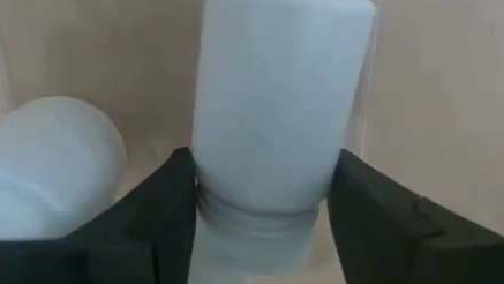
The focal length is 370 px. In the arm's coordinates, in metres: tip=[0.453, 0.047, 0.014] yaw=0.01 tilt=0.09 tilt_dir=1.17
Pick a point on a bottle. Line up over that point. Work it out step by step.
Bottle: pixel (279, 104)
Spot straight below the gripper: (254, 176)
Gap right in the image ≈ 0.002 m
Gap up in the image ≈ 0.027 m
Image right, in the arm's axes = (cos(yaw), sin(yaw)) = (cos(0.01), sin(0.01)) = (1.000, 0.010)
Image up, in the arm's axes = (-sin(yaw), cos(yaw)) = (-0.010, 1.000)
Move = gap right × image right + gap up × image up = 0.002 × (1.000, 0.010) + 0.027 × (-0.010, 1.000) = (0.002, 0.027) m
Goal = tip + move = (0.453, 0.047) + (0.002, 0.027) = (0.455, 0.074) m
Distance to move = √(0.002² + 0.027²) = 0.027 m
Lined up already (within 0.02 m)? 0.027 ≥ 0.02, so no
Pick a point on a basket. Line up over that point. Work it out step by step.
Basket: pixel (150, 45)
Spot straight below the gripper: (254, 176)
Gap right in the image ≈ -0.031 m
Gap up in the image ≈ 0.035 m
Image right, in the arm's axes = (cos(yaw), sin(yaw)) = (cos(0.01), sin(0.01)) = (1.000, 0.010)
Image up, in the arm's axes = (-sin(yaw), cos(yaw)) = (-0.010, 1.000)
Move = gap right × image right + gap up × image up = -0.031 × (1.000, 0.010) + 0.035 × (-0.010, 1.000) = (-0.031, 0.035) m
Goal = tip + move = (0.453, 0.047) + (-0.031, 0.035) = (0.422, 0.082) m
Distance to move = √((-0.031)² + 0.035²) = 0.047 m
Lined up already (within 0.02 m)? 0.047 ≥ 0.02, so no
